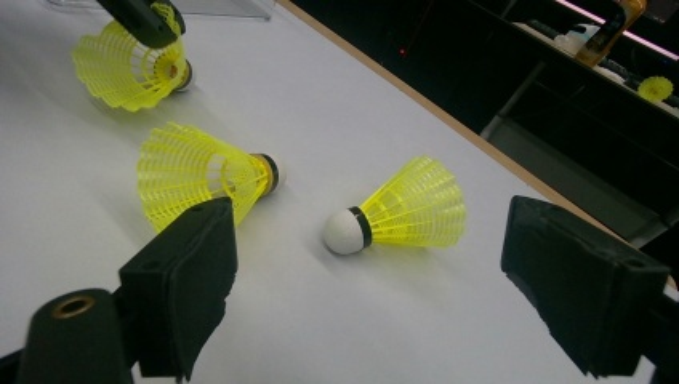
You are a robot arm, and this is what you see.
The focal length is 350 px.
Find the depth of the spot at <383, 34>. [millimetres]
1816 mm.

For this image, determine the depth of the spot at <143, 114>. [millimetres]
237 mm.

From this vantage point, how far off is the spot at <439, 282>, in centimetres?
Close to 23.1 cm.

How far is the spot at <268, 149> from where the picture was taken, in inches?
10.4 in.

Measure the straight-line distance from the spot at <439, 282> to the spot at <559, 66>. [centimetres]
Just about 101.2 cm.

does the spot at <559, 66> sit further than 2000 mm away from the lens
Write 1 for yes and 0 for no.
0

